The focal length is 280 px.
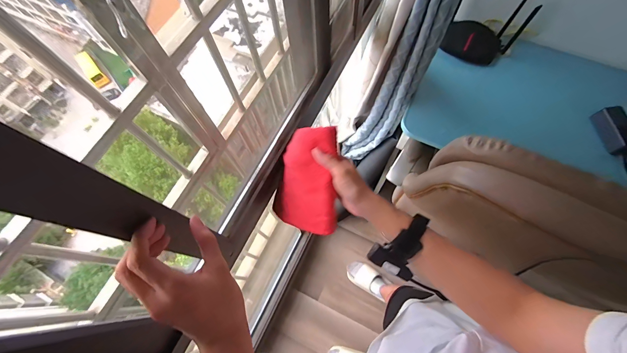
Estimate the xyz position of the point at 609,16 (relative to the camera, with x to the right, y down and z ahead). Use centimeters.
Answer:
(96.1, -51.9, 91.4)

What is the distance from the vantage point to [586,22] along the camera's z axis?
96.8cm

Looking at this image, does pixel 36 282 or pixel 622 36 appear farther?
pixel 622 36

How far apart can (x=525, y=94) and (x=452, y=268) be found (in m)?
0.817

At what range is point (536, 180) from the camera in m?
0.477

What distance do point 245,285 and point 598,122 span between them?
1499 millimetres

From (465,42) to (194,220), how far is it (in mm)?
1031

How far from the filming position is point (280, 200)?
1.823 feet

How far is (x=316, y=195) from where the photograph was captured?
48.2 centimetres

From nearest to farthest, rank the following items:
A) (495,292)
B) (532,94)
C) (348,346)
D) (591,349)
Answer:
(591,349)
(495,292)
(532,94)
(348,346)

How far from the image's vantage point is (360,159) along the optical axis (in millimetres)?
1267

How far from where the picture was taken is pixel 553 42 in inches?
43.12

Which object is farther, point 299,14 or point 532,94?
point 532,94

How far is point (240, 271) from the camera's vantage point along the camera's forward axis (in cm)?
144.1

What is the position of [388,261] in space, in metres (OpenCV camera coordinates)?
(0.117, 0.132, 0.441)

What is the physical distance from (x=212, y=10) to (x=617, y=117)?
106.8 centimetres

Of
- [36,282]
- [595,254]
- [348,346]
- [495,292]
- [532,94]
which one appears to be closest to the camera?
[495,292]

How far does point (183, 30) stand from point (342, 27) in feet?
1.031

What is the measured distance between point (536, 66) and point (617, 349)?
3.088ft

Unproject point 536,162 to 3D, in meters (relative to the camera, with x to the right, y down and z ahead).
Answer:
(0.378, -0.023, 0.477)

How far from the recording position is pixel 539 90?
88.8 cm

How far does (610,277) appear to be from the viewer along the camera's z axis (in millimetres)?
437

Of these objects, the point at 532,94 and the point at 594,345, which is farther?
the point at 532,94
